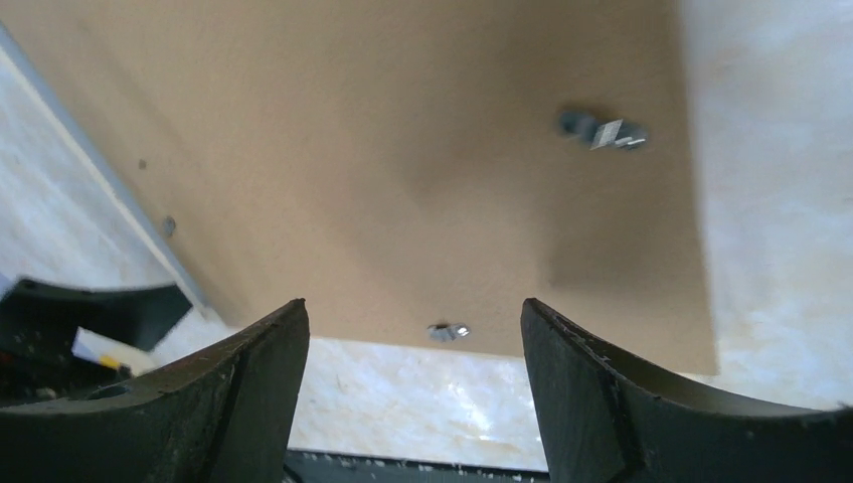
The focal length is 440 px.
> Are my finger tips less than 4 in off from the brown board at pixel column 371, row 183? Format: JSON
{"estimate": true}
